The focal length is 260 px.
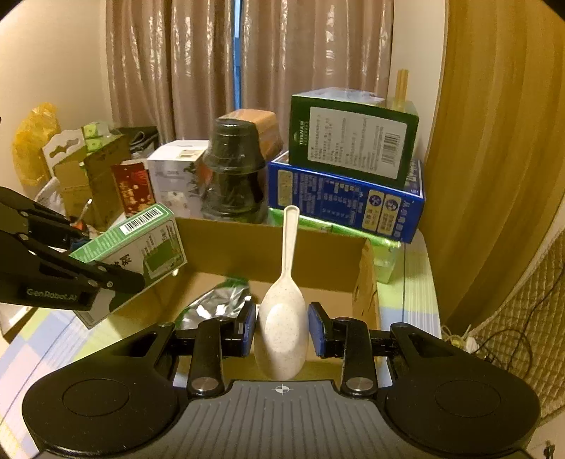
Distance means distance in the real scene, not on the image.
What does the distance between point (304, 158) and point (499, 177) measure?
49.5 cm

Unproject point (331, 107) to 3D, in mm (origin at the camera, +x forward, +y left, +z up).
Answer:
(348, -77, 196)

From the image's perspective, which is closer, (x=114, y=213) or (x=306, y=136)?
(x=306, y=136)

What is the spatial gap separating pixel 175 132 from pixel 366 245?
141.8 centimetres

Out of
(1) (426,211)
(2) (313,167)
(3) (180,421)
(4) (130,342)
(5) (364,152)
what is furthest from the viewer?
(1) (426,211)

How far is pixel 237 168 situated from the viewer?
440 millimetres

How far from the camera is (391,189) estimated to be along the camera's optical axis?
14.90 inches

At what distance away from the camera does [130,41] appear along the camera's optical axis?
110.8 centimetres

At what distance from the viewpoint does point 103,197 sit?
3.377 ft

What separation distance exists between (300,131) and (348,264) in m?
0.225

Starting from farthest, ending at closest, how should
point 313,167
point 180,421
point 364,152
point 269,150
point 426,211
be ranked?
1. point 426,211
2. point 269,150
3. point 313,167
4. point 364,152
5. point 180,421

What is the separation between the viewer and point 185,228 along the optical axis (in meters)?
0.423

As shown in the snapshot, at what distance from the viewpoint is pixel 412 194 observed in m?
0.370

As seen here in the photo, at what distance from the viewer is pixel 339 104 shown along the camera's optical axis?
0.340m

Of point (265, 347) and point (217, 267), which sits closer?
point (265, 347)

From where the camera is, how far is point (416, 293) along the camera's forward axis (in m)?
0.453

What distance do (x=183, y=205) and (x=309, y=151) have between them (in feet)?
1.006

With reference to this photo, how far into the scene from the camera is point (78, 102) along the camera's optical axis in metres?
1.196

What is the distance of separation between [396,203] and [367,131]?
121mm

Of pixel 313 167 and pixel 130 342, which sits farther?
pixel 313 167

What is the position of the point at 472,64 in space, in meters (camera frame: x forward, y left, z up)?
(0.339, -0.398, 0.365)

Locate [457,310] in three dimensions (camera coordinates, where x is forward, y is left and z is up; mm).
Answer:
(747, -621, -241)

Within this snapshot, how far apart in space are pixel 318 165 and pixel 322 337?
36.3 centimetres
